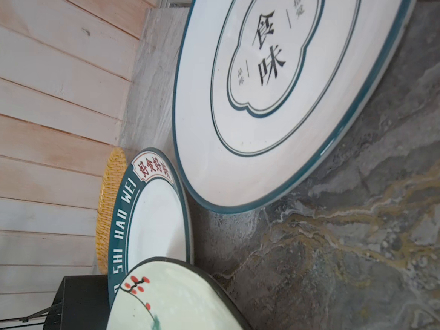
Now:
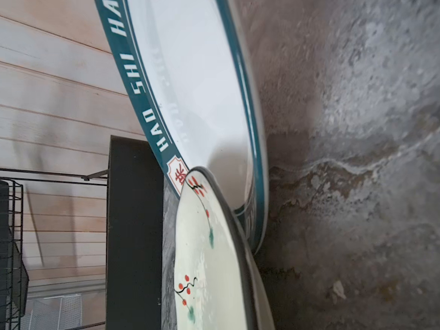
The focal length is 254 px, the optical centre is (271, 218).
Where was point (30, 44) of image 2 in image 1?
out of view
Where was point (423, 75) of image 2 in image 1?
[245, 233]
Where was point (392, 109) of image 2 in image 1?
[238, 247]
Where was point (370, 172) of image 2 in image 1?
[235, 277]
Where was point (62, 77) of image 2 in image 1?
[9, 230]
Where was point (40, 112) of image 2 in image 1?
out of view
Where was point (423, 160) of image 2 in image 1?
[251, 269]
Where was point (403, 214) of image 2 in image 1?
[249, 296]
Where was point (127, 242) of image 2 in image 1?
out of view
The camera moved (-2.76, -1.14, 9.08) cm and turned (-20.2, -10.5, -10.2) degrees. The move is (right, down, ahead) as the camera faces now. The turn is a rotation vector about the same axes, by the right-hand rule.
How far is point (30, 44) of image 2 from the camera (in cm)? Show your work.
Match in image 1: out of view, so can't triangulate
Estimated depth ≈ 38.6 cm
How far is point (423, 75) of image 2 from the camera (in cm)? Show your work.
Match in image 1: (245, 233)
Lens distortion: small, but non-square pixels can throw off triangulation
Estimated depth ≈ 7.4 cm
